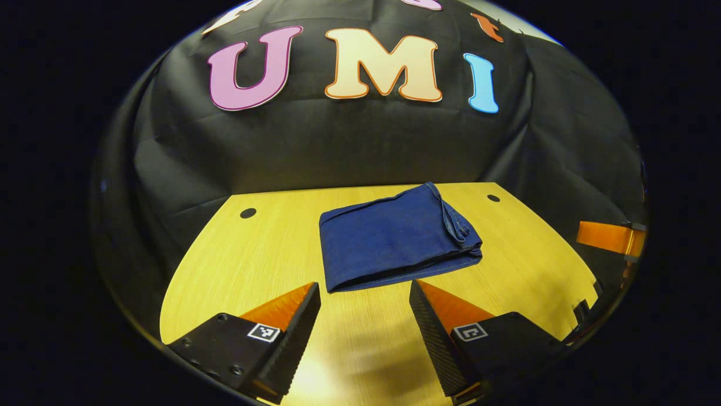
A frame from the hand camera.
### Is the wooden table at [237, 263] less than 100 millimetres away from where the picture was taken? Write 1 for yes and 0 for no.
0

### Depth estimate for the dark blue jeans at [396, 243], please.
392 millimetres

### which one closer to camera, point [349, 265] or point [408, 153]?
point [349, 265]

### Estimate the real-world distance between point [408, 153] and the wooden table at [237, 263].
601 millimetres

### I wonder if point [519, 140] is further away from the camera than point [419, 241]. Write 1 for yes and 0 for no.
1

